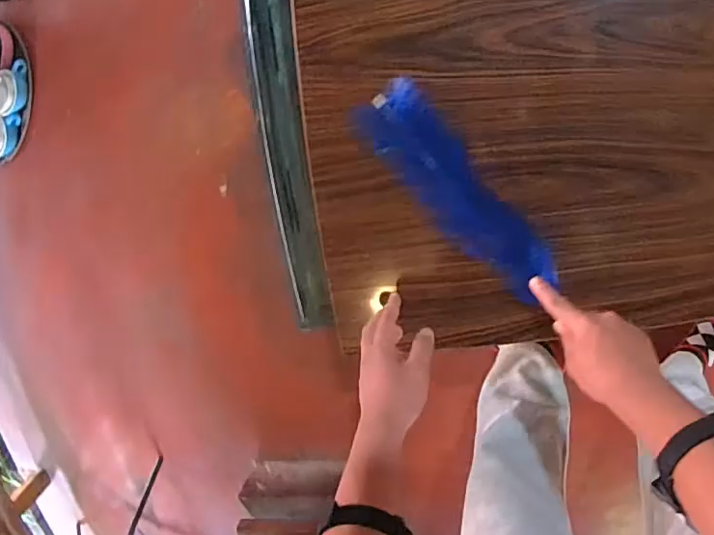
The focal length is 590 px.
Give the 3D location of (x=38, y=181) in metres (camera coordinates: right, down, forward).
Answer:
(-0.745, -0.172, 1.207)

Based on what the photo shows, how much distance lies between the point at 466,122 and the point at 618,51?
176 mm

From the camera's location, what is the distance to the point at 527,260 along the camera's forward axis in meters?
0.608

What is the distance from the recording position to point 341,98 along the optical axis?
61.8 cm

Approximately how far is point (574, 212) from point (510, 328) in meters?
0.155

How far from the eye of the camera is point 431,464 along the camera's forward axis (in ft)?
4.106

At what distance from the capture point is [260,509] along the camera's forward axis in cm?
113.8

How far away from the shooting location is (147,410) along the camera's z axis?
130.9 centimetres

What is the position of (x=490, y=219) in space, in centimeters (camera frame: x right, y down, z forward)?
(13.8, -5.0, 60.4)

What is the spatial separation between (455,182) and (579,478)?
33.07 inches

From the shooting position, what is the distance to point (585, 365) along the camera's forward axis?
0.511 m

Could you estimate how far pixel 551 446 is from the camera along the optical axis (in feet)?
2.692

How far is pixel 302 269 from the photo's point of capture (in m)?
1.106

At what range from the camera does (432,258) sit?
2.076ft

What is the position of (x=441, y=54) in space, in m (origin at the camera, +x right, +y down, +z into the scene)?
(0.080, -0.216, 0.572)

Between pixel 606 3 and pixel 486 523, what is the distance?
0.603m
